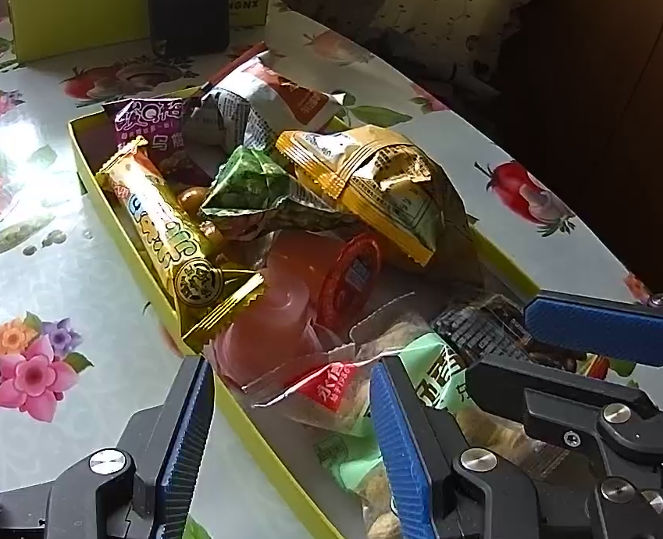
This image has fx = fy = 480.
farther-by pixel [111, 129] vs pixel [307, 400]	89 millimetres
depth of pixel [213, 519]	159 millimetres
pixel [50, 49] depth from viewpoint	361 millimetres
camera range to pixel [279, 124]	254 millimetres
direct distance pixel [111, 129]–pixel [307, 400]	196 millimetres
depth to pixel [648, 212]	803 millimetres
range pixel [219, 477] to pixel [213, 519]	17 millimetres
pixel [219, 477] camera distance	170 millimetres
